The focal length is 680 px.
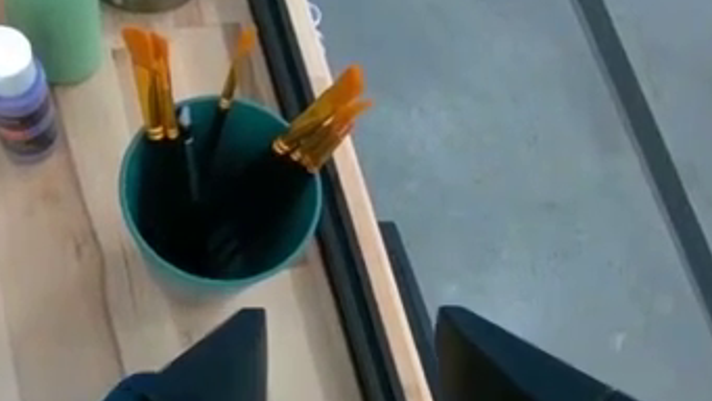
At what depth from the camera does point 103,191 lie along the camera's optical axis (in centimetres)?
39.5

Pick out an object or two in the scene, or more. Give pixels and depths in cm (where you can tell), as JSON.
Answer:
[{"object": "teal cup", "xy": [216, 201], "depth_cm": 34.0}, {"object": "black frame rail", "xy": [326, 170]}]

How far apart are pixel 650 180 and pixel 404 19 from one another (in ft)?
2.212

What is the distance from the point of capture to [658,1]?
182.1 cm

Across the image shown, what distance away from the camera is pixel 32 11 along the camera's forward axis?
0.336 m

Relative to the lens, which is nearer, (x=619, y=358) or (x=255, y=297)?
(x=255, y=297)

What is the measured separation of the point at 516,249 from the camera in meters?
1.458

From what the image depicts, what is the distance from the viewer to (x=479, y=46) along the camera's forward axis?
1603 mm

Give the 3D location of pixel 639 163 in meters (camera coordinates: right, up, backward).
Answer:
(0.650, 0.082, -1.629)

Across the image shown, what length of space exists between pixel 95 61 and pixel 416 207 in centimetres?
105.8

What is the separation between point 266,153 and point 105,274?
0.448 feet

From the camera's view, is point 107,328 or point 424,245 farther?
point 424,245

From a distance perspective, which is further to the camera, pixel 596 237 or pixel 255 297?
pixel 596 237

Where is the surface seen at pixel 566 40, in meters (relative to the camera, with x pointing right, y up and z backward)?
(0.498, 0.379, -1.686)

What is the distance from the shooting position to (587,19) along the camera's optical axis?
5.670 feet

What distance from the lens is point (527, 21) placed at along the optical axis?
5.479 feet

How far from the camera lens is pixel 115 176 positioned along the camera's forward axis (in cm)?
40.0

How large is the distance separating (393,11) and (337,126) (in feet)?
4.416
